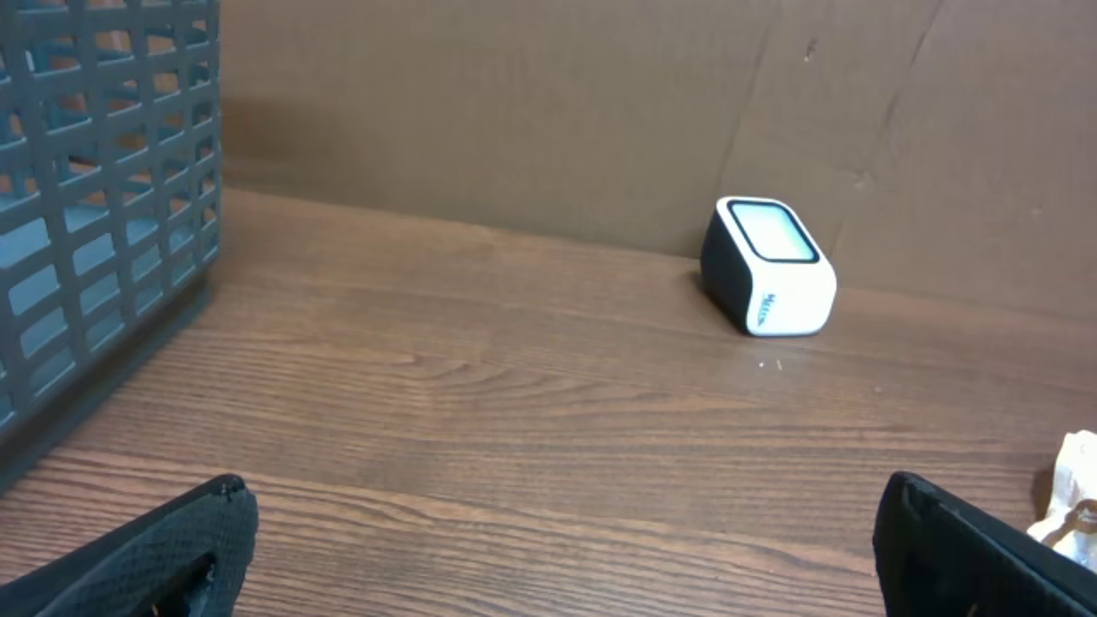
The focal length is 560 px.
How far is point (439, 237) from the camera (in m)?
0.579
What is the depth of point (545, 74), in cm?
55.7
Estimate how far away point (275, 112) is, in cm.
60.0
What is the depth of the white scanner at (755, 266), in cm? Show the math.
Real size ≈ 11.7 cm
Edge pixels: (701, 266), (832, 266)
Size in pixels = 832 − 701 = 131 px
Depth = focal length × real size / size in pixels = 560 × 11.7 / 131 = 50.0 cm
